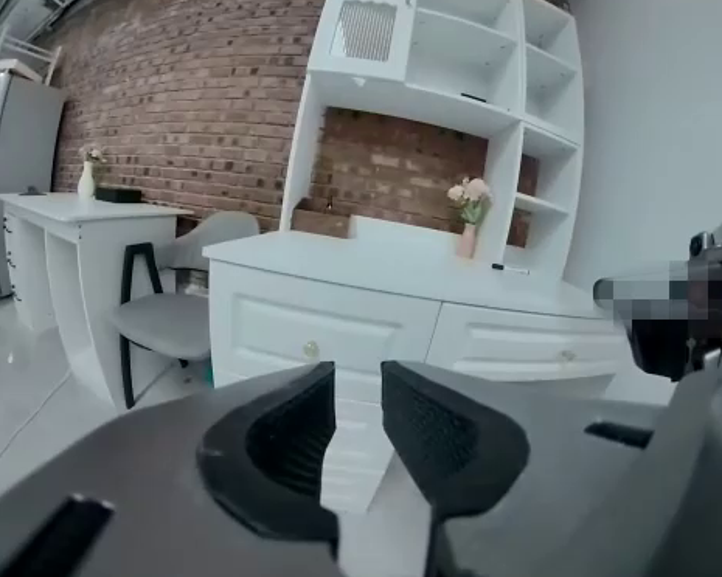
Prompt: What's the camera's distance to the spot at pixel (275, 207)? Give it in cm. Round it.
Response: It's 95 cm away.

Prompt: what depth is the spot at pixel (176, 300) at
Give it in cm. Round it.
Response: I'd estimate 76 cm.

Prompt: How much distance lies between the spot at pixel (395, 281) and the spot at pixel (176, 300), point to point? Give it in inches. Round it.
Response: Roughly 33 in in a straight line.

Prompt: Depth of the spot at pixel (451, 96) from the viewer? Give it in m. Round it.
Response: 0.54 m, roughly.

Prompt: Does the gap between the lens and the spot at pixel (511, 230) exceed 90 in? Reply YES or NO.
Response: NO

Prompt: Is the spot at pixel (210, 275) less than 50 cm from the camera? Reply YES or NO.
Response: YES

